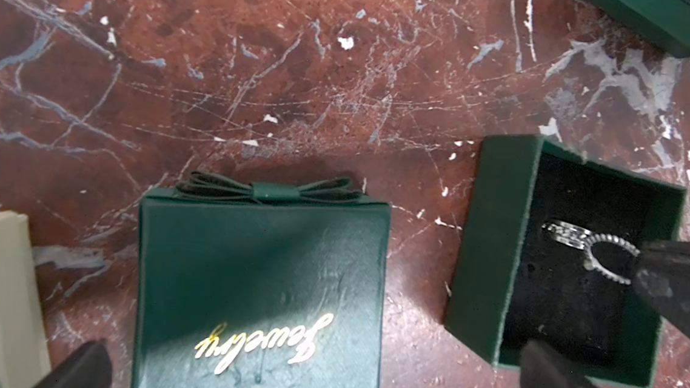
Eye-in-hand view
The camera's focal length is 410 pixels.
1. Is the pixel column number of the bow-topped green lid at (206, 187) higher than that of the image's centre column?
no
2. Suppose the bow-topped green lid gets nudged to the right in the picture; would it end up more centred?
yes
